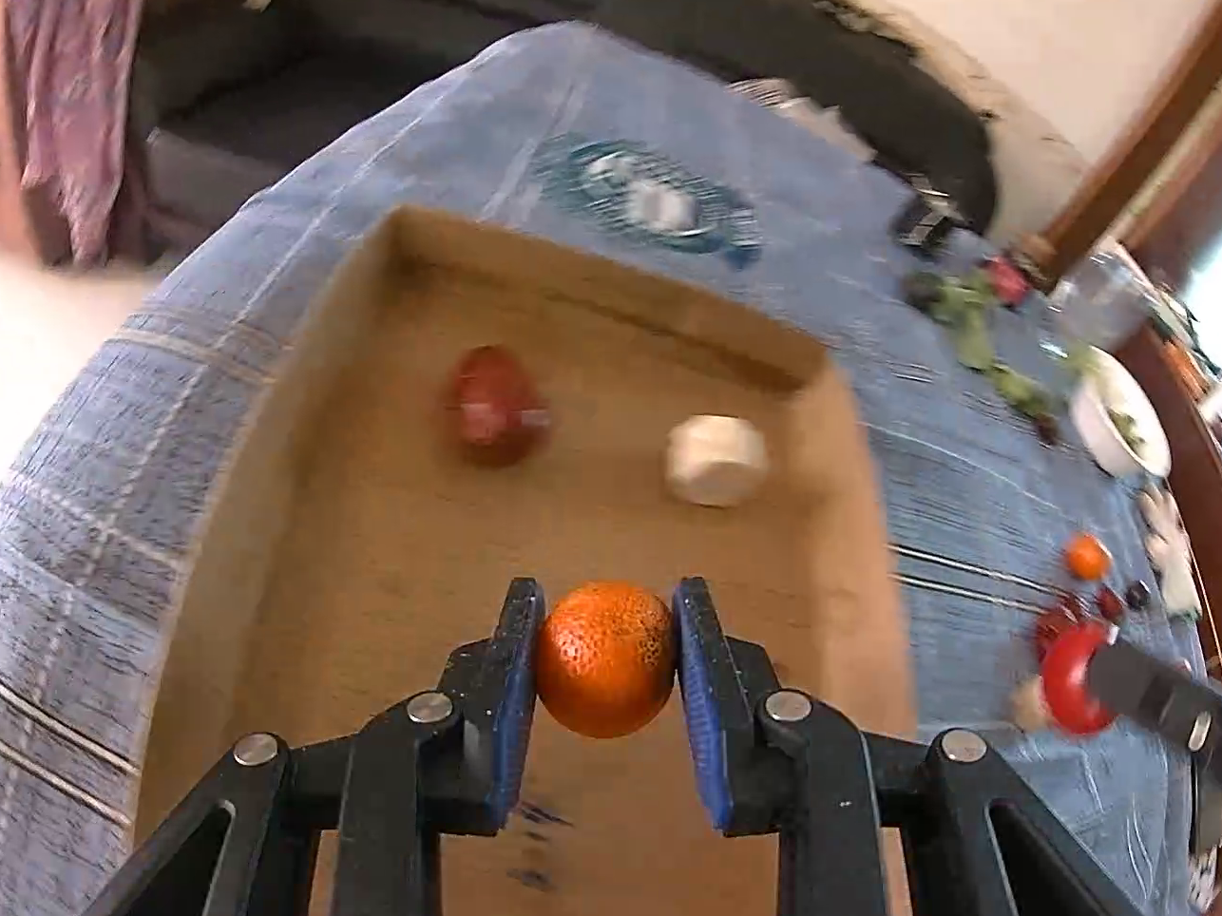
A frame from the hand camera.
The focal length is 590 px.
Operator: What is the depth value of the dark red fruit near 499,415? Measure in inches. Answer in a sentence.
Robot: The dark red fruit near 499,415 is at a depth of 7.0 inches.
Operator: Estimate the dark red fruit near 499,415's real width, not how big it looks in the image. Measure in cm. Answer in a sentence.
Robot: A grasp on the dark red fruit near 499,415 requires a jaw opening of about 3.0 centimeters.
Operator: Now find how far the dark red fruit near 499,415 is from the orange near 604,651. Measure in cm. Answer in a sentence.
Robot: The segment joining the orange near 604,651 and the dark red fruit near 499,415 has a length of 9.7 centimeters.
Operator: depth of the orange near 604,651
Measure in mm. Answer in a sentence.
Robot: The camera sees the orange near 604,651 at a depth of 99 millimeters.
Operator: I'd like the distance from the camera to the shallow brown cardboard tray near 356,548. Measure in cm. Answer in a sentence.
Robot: Looking through the camera, the shallow brown cardboard tray near 356,548 is about 16.1 centimeters away.
